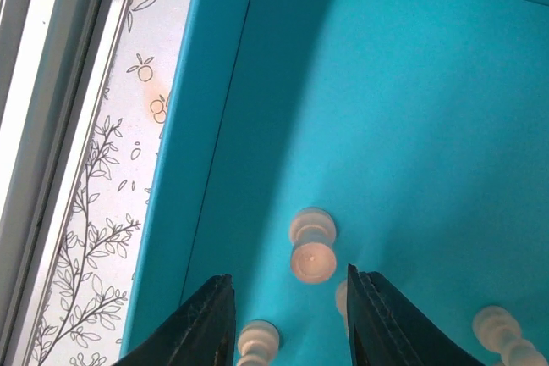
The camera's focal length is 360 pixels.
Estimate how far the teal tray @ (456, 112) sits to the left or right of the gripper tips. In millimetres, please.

55 millimetres right

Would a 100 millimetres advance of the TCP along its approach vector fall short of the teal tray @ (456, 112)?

no

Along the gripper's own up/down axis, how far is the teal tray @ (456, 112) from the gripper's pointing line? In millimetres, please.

34 millimetres up

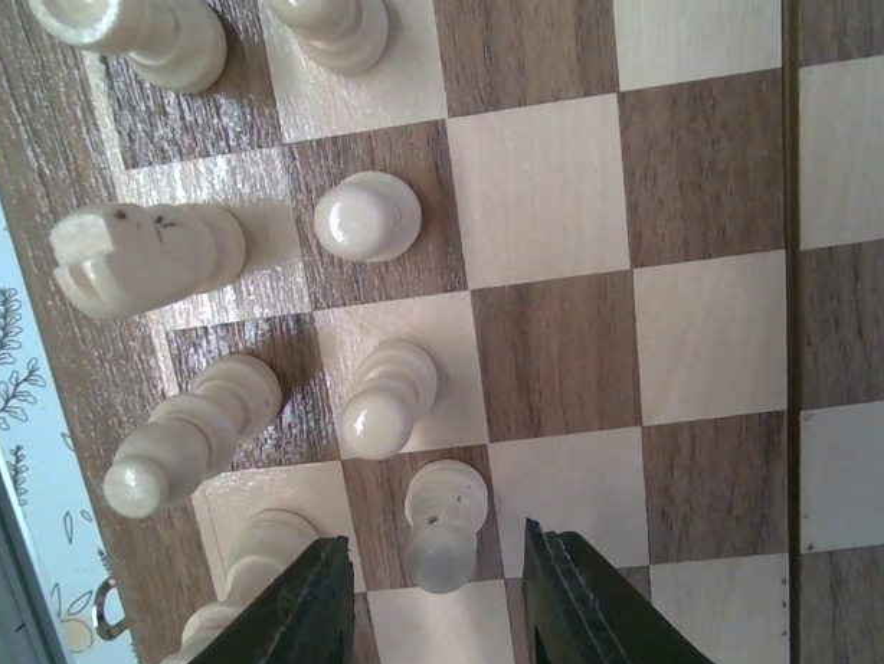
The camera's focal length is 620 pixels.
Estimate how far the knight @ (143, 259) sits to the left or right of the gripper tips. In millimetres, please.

43 millimetres left

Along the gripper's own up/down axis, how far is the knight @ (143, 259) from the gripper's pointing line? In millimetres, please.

46 millimetres up

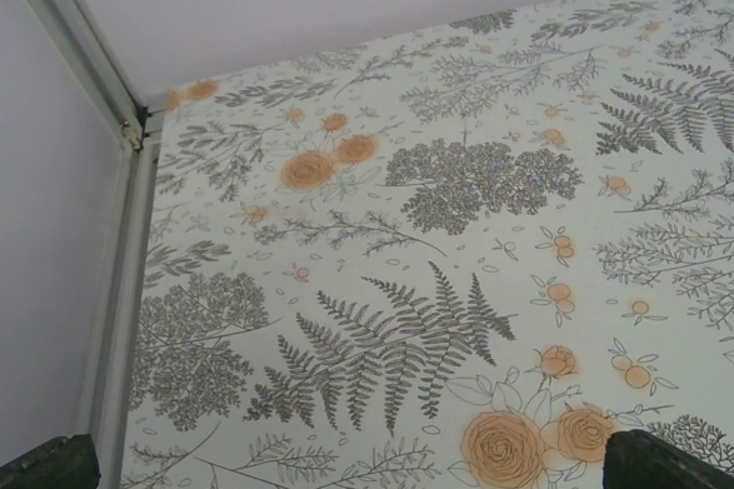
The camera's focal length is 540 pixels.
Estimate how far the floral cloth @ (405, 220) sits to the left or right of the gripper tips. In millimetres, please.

40 millimetres right

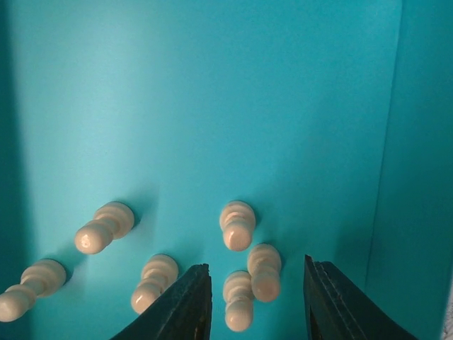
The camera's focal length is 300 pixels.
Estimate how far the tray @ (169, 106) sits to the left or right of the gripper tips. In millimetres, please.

41 millimetres left

